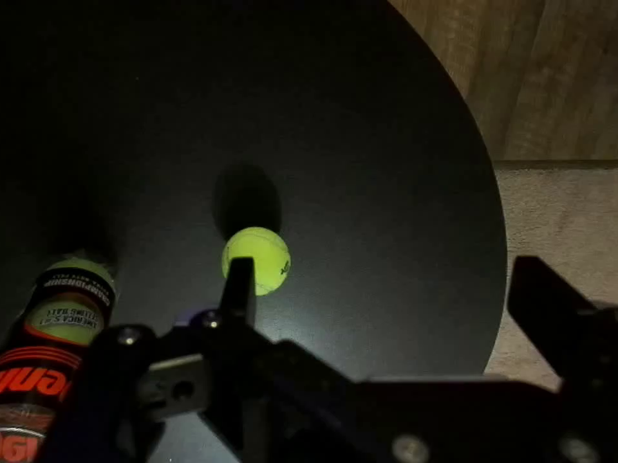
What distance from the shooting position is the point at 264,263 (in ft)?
1.45

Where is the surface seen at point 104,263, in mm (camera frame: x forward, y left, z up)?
(466, 204, -32)

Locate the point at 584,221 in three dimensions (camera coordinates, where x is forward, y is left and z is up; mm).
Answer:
(1592, -914, 33)

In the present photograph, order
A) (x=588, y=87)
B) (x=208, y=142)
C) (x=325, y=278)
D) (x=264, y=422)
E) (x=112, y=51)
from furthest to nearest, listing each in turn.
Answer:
(x=588, y=87) > (x=325, y=278) > (x=208, y=142) > (x=112, y=51) > (x=264, y=422)

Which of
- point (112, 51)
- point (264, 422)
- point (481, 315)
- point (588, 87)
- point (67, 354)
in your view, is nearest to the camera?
point (264, 422)

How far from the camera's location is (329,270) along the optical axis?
53.8 cm

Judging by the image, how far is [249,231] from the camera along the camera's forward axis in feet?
1.50

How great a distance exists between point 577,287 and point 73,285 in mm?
1794

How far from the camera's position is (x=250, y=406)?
95 millimetres

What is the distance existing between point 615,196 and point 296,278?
145.2cm

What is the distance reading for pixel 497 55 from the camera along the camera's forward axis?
4.113ft

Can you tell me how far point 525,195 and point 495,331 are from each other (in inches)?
38.75

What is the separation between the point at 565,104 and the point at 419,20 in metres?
0.52

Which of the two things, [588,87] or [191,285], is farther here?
[588,87]

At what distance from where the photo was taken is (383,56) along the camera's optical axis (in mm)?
426

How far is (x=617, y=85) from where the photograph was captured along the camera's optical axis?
4.486ft

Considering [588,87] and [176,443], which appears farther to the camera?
[588,87]

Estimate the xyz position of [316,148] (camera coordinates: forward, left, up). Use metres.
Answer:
(0.459, -0.007, 0.080)

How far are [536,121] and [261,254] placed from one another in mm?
1218

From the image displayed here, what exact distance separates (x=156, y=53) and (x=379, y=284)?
1.128 feet

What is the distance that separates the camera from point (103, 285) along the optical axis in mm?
430

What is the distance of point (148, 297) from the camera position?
511 millimetres

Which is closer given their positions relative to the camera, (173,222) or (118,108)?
(118,108)
